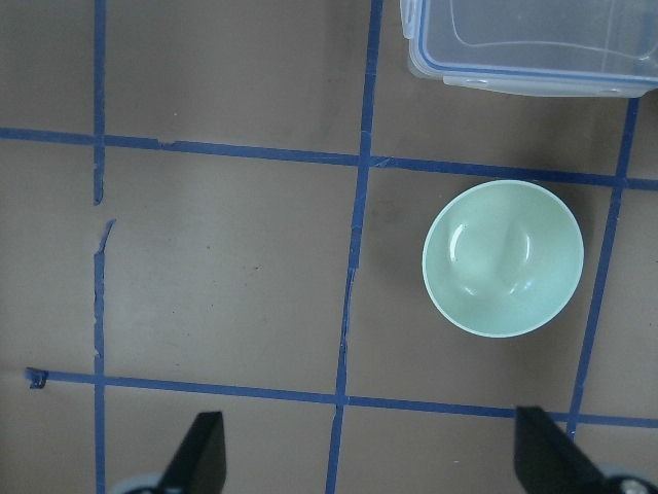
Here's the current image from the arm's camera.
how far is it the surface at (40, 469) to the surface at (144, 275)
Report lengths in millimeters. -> ~252 millimeters
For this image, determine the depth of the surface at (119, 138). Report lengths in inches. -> ~17.5 inches
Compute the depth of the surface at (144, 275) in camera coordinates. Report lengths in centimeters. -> ~46.8 centimeters
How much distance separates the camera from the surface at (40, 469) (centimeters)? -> ~51.0 centimeters
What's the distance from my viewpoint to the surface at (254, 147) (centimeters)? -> ~44.4 centimeters
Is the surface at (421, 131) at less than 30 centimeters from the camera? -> no
